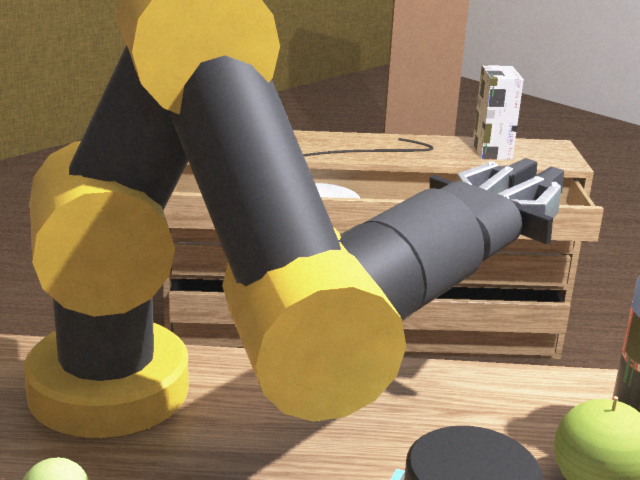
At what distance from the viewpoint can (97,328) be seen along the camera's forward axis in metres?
0.670

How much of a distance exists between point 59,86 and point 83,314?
8.323 ft

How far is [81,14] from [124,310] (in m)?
2.567

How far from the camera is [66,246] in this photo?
2.040ft

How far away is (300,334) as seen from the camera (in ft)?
1.800

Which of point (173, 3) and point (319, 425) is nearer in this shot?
point (173, 3)

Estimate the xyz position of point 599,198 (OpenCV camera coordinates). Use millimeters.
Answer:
(845, -126, 2918)

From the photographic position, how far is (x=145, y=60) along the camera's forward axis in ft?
1.919

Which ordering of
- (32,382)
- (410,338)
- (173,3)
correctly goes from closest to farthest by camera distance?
1. (173,3)
2. (32,382)
3. (410,338)

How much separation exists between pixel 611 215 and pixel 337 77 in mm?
1542

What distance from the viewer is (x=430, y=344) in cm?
204.5

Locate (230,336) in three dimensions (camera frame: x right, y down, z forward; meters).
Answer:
(-0.188, 0.203, 2.028)

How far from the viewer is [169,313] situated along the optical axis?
2.014 metres

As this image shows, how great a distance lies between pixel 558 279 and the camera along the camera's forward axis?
1.983m

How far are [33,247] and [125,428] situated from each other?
14.8 cm

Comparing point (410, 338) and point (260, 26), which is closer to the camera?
point (260, 26)

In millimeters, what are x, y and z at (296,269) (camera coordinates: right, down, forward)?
(-14, 17, 566)

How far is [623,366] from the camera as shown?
687 millimetres

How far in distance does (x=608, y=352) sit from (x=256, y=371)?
1.702 metres

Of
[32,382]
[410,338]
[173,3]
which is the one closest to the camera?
[173,3]

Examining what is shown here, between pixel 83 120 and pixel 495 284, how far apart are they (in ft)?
5.601

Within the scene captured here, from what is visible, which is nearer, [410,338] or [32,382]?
[32,382]

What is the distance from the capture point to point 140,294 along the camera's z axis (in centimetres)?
65.1
